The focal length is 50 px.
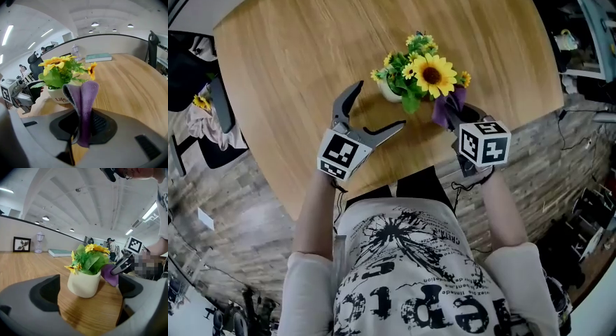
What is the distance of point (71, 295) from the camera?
0.382ft

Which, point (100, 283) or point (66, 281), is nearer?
point (66, 281)

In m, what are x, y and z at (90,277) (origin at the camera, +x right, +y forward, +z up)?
(0.016, 0.118, -0.066)

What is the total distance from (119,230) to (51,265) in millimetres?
5943

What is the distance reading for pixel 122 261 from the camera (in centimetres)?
16.7

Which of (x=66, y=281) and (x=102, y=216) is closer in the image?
(x=66, y=281)

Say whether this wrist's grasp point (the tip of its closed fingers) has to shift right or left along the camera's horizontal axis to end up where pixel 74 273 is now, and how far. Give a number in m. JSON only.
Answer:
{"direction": "left", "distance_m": 0.047}

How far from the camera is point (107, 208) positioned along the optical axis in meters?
2.227

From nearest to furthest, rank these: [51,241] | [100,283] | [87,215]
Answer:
[100,283] → [51,241] → [87,215]

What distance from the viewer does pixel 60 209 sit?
119.72 inches

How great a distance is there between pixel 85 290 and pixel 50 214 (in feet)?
19.330

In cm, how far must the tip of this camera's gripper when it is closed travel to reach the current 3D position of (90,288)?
5.3

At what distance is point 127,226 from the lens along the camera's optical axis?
2908mm

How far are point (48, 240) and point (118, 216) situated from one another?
404.6 centimetres

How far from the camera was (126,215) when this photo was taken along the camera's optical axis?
196.2 cm

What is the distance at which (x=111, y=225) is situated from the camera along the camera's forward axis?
3.731 m

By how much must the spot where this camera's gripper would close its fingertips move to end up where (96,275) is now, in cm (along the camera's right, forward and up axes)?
(1.1, 1.5, -1.4)

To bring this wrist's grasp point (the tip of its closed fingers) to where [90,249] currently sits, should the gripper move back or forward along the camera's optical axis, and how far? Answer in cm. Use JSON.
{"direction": "forward", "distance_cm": 4.3}

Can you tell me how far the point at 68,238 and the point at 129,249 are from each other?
0.767 metres

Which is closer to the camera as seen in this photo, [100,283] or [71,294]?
[71,294]

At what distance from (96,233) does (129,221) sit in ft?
11.711

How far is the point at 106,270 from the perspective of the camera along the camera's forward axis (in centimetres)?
20.1

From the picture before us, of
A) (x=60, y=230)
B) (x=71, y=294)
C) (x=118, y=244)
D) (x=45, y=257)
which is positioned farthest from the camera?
(x=60, y=230)

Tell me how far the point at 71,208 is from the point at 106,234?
13.725 feet

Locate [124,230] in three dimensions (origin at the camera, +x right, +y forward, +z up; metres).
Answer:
(3.914, 3.683, 2.155)

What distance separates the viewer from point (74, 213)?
368.0cm

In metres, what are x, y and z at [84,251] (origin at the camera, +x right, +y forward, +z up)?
(0.002, 0.163, 0.002)
